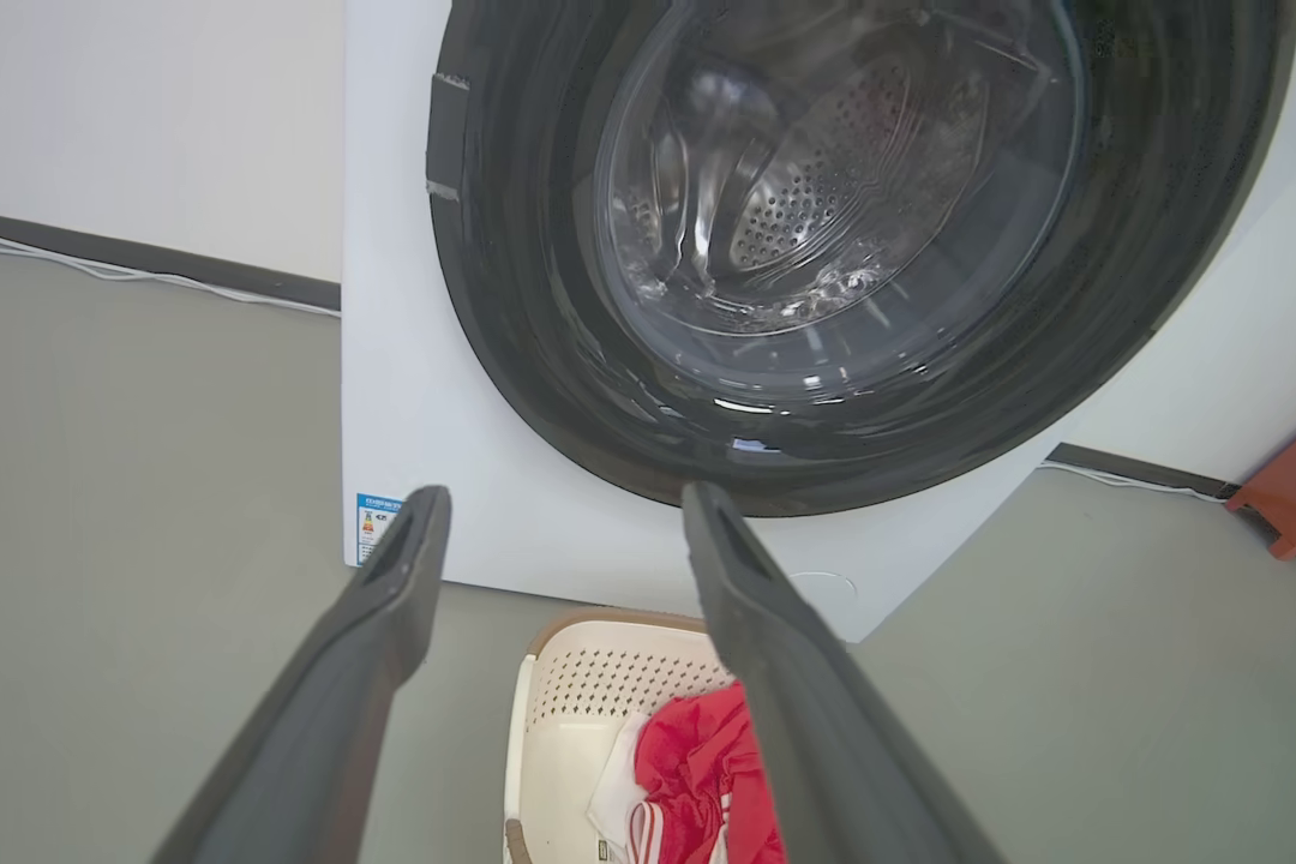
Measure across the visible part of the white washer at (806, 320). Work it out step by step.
True span ≈ 56.2 cm
Endpoints: (343, 320), (1162, 320)
Span in pixels = 1162 - 343 = 819 px
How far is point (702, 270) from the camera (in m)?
0.427
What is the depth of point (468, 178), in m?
0.335
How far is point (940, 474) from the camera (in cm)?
45.8
